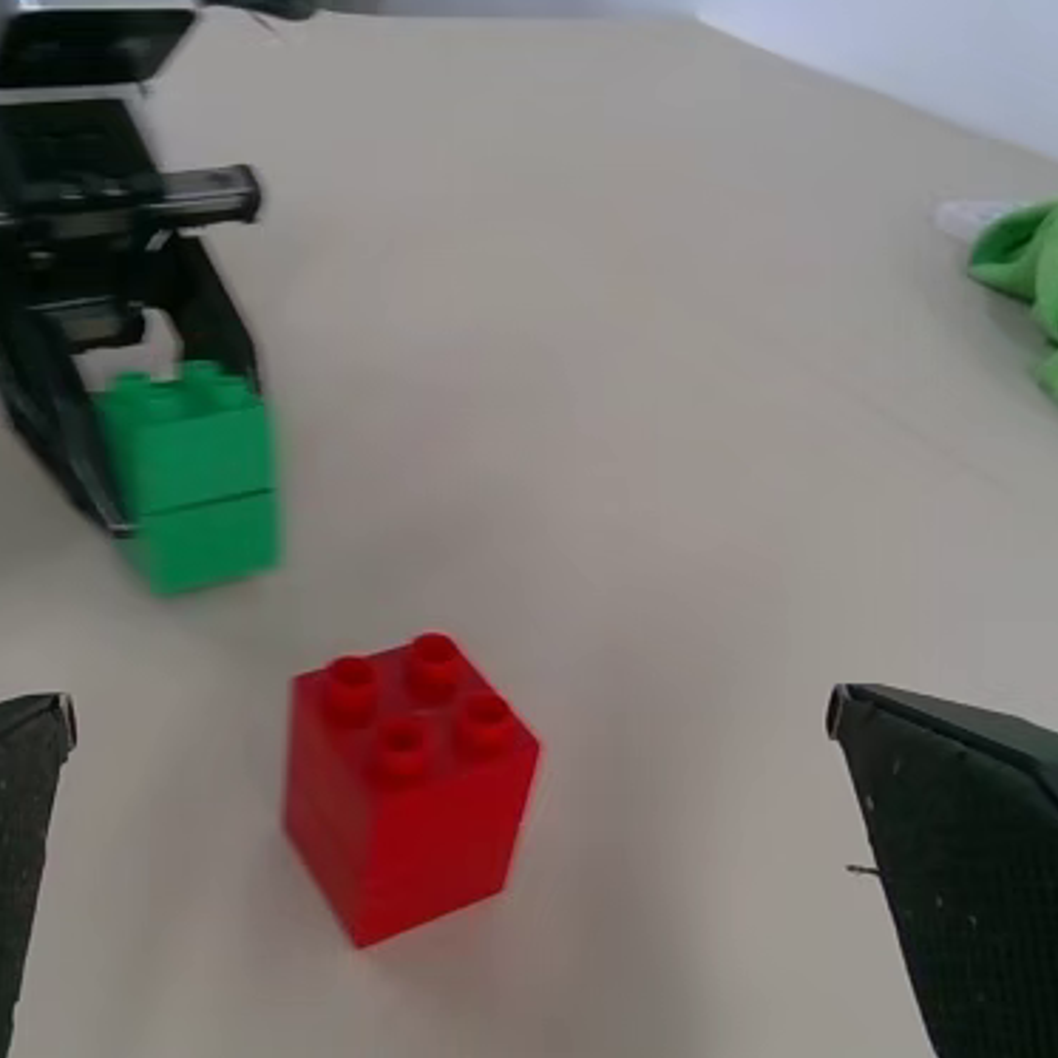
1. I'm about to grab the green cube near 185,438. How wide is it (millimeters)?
35 mm
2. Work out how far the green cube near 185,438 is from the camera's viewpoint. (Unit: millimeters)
237 mm
